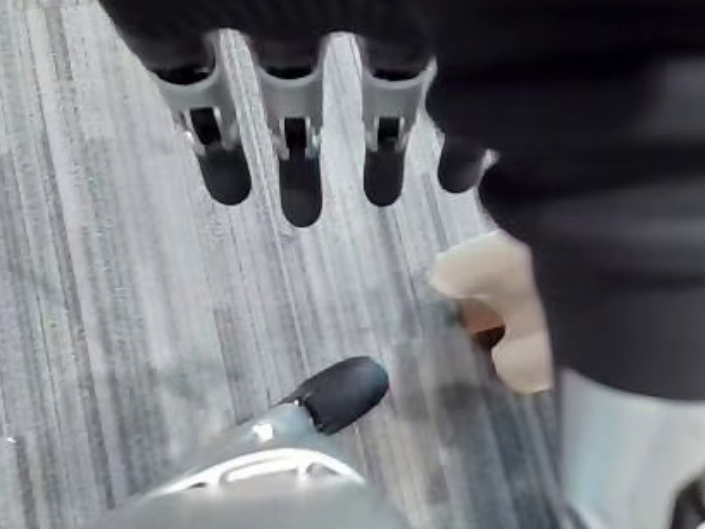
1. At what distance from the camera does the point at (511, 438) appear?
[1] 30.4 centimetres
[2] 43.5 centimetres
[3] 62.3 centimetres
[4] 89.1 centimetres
[3]
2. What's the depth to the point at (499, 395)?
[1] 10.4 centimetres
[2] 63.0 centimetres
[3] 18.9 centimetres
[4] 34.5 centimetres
[2]
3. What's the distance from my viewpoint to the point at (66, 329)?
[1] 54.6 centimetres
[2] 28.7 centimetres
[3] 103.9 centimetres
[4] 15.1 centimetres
[1]
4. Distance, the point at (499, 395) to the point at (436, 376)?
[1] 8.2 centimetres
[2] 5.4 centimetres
[1]
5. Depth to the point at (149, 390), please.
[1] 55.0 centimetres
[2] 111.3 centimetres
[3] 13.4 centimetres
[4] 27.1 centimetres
[1]
